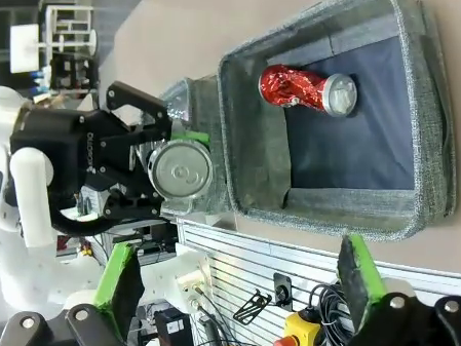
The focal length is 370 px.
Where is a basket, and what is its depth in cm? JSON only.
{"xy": [426, 101], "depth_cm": 28.3}
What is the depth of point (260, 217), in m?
0.46
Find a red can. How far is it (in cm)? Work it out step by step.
Location: (306, 89)
Edges: (305, 105), (311, 72)
Size in pixels = √((311 - 305)² + (105 - 72)²) = 34 px
Physical size ≈ 4.1 cm
Depth = focal length × physical size / size in pixels = 370 × 4.1 / 34 = 44.6 cm
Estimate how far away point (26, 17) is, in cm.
511.4
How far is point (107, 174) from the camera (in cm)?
34.2
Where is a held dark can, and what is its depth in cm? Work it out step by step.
Location: (180, 174)
Edges: (147, 170), (213, 170)
Size in pixels = 213 - 147 = 66 px
Physical size ≈ 6.0 cm
Depth = focal length × physical size / size in pixels = 370 × 6.0 / 66 = 33.6 cm
